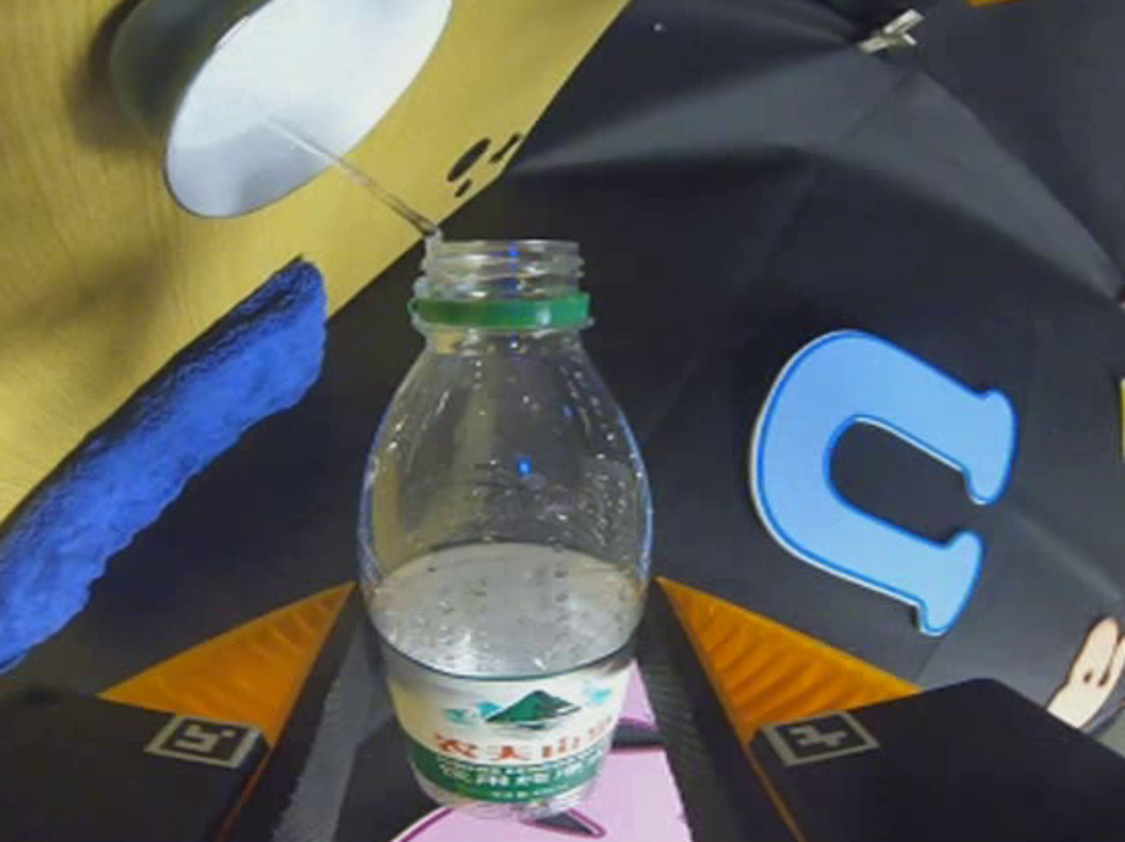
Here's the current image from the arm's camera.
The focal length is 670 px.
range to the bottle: 11.8 cm
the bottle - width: 5.6 cm
